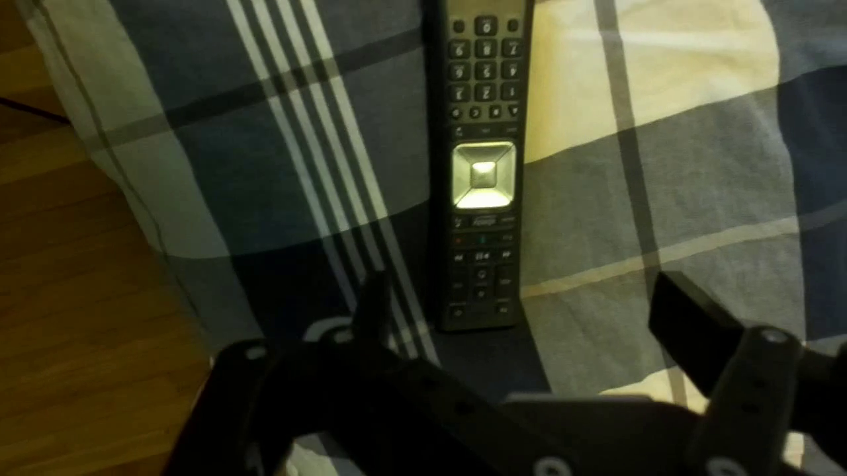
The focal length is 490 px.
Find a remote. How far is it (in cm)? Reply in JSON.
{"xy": [478, 30], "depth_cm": 22.5}
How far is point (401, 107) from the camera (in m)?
0.245
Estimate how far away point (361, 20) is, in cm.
22.9
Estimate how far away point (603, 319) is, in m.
0.298
